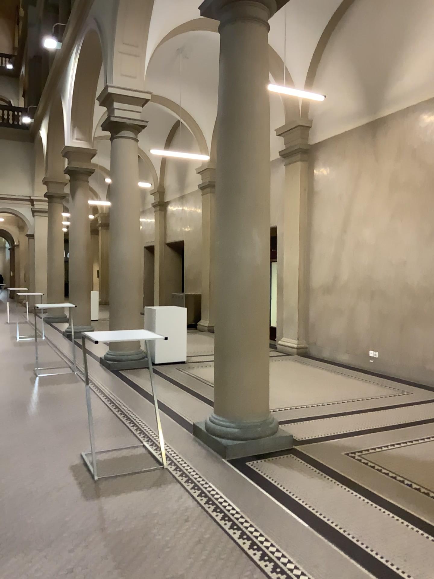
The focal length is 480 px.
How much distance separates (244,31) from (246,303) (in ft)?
8.13

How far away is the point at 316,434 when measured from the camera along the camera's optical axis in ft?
15.7

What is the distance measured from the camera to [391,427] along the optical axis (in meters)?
4.91

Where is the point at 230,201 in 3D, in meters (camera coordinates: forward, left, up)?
(4.44, -0.13, 0.75)

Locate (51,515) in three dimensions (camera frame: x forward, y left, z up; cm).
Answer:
(321, 109, -154)

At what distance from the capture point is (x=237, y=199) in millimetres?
4430

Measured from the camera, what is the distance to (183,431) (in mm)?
4824

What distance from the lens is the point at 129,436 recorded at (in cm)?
472

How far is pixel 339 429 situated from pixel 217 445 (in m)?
1.36

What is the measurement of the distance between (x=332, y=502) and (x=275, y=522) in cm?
53

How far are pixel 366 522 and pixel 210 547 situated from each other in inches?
41.5

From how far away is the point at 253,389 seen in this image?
445cm

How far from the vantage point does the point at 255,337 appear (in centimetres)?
443

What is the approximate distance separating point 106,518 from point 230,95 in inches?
142

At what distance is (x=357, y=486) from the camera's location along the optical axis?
3699 mm

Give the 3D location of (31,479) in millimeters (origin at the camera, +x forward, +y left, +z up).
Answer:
(3756, 1433, -1524)

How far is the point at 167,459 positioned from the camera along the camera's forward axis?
13.8 ft
